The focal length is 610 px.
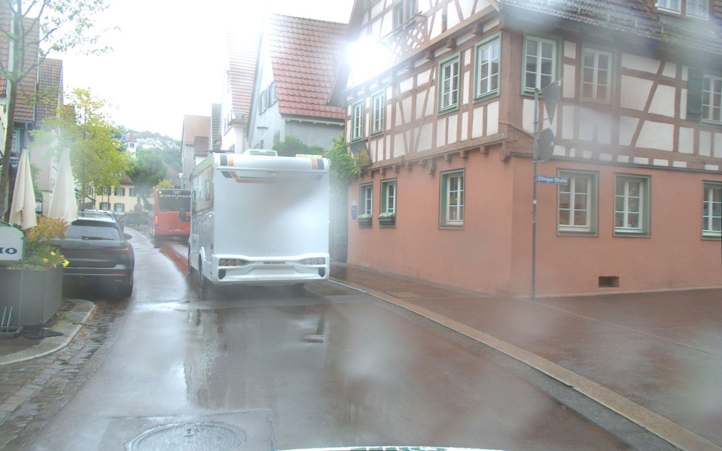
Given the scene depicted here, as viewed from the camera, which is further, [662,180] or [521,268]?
[662,180]

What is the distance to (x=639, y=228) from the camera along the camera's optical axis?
13511 millimetres

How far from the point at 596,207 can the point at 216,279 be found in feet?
26.1

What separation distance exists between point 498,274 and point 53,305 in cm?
814

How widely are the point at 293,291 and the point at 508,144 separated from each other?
5052 mm

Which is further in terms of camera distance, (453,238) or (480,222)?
(453,238)

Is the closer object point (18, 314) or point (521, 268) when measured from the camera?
point (18, 314)

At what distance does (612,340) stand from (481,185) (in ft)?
18.5

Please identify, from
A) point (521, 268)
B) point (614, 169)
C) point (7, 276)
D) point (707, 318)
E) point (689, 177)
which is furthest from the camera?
point (689, 177)

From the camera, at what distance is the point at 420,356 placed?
22.3 feet

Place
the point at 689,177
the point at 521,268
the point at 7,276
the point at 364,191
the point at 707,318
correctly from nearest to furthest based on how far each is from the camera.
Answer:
1. the point at 7,276
2. the point at 707,318
3. the point at 521,268
4. the point at 689,177
5. the point at 364,191

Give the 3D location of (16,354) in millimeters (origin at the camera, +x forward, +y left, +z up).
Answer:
(7559, 4360, -1576)

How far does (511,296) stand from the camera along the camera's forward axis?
11.9 meters

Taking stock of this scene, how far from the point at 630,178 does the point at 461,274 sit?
4230 millimetres

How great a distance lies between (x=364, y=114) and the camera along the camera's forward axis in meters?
18.7

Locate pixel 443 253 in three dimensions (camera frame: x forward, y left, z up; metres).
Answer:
(14.46, -1.82, -0.71)

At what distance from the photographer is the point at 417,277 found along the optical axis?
15616 mm

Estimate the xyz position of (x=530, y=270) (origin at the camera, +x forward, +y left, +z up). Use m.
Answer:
(12.12, -3.26, -0.92)

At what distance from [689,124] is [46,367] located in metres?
13.7

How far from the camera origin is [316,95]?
28318 mm

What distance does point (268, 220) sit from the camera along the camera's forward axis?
11108mm

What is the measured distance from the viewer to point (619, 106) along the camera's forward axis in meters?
12.8

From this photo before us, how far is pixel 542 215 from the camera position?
12298 mm
